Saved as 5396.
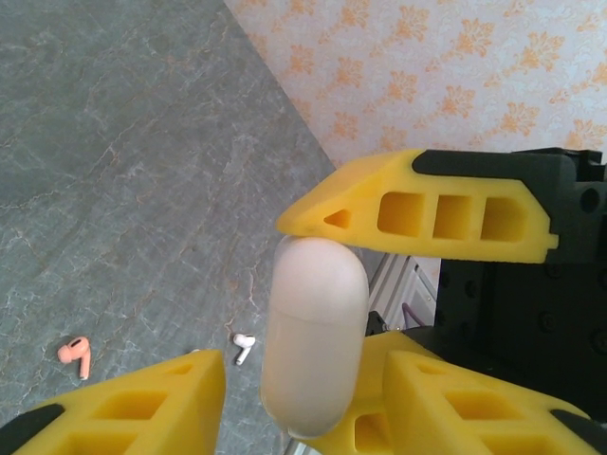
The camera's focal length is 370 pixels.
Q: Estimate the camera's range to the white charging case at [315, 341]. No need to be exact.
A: Around 7 centimeters
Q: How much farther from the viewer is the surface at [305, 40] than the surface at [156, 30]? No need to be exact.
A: Around 16 centimeters
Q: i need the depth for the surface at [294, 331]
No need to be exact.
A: Around 7 centimeters
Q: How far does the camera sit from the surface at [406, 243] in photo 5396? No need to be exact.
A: Around 9 centimeters
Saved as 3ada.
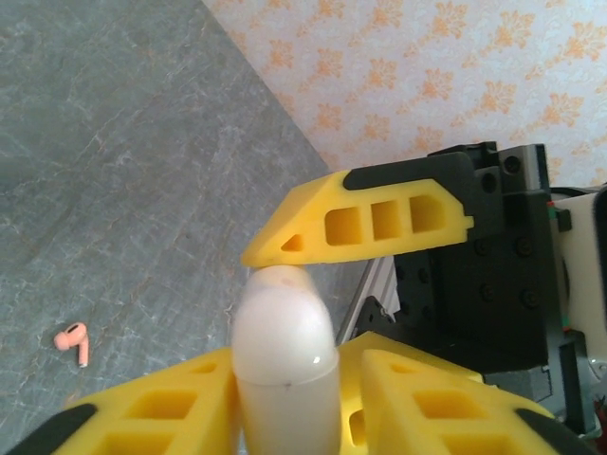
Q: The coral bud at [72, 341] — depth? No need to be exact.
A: Around 27 centimeters
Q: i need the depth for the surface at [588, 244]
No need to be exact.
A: Around 12 centimeters
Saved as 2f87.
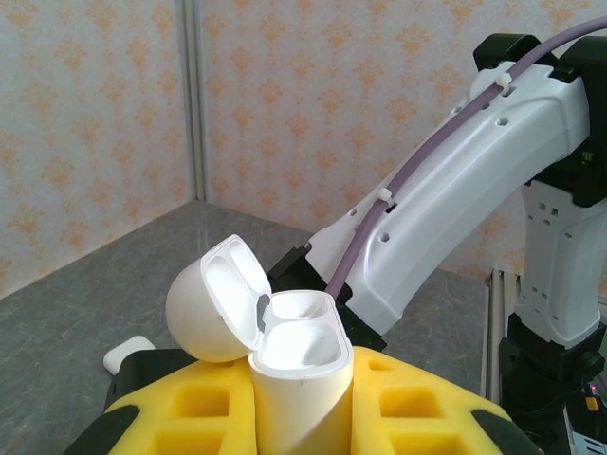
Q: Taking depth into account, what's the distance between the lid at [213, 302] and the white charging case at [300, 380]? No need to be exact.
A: Around 2 centimeters
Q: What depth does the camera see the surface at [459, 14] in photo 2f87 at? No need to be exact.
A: Around 61 centimeters
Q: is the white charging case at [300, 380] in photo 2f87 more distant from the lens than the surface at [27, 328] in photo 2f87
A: No
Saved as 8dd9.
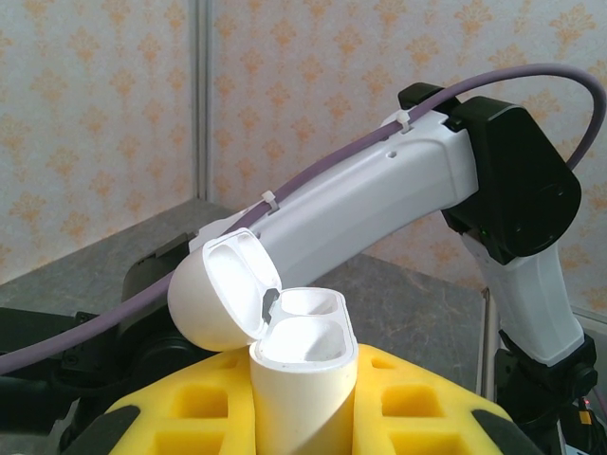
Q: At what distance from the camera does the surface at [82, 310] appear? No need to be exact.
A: Around 55 centimeters
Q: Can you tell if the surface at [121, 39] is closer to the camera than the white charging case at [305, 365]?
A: No
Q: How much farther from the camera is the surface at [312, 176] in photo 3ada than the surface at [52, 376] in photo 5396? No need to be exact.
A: 36 centimeters
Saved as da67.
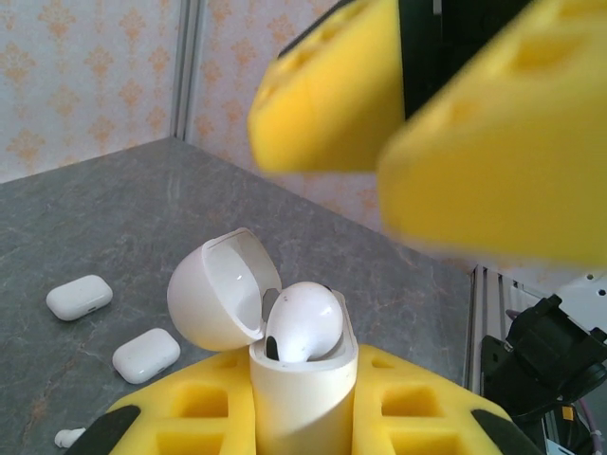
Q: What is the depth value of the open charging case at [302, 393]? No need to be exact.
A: Around 6 centimeters
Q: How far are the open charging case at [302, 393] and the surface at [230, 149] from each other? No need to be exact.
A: Around 85 centimeters
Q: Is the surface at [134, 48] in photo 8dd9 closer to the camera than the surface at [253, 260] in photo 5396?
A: No
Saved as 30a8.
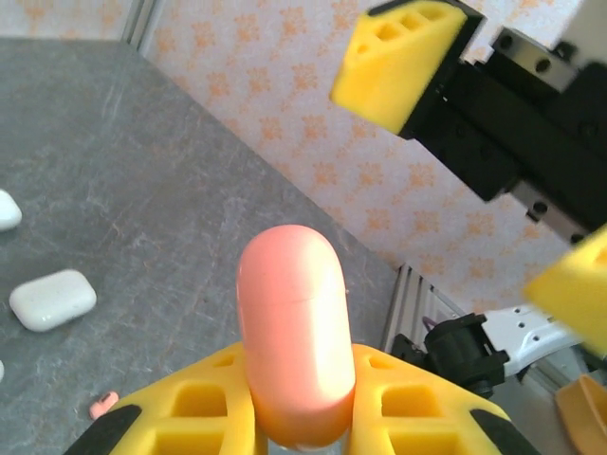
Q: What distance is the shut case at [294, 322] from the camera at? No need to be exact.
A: Around 6 centimeters
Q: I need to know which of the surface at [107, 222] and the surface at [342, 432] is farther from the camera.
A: The surface at [107, 222]
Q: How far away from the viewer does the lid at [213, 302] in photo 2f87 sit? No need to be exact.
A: Around 6 centimeters
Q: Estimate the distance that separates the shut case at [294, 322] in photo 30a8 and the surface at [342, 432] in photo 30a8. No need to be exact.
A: Around 2 centimeters
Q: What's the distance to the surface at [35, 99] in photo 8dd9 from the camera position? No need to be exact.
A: Around 58 centimeters
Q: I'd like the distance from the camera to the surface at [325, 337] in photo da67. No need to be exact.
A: Around 7 centimeters
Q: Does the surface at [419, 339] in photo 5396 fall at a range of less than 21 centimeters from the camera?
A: Yes
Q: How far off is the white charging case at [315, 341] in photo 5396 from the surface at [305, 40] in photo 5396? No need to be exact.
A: Around 68 centimeters
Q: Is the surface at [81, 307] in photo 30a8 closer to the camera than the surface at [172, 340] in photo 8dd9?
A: No
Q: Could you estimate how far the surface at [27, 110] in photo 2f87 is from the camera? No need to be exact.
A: Around 58 centimeters
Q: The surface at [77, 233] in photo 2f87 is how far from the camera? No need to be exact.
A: Around 71 centimeters
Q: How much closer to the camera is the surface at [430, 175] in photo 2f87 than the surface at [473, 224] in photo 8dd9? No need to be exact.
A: 5 centimeters
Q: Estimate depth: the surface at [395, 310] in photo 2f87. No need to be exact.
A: Around 22 centimeters
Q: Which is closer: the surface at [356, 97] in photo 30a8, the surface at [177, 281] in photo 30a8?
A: The surface at [356, 97] in photo 30a8
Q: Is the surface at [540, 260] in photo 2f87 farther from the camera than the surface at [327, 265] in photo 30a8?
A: Yes
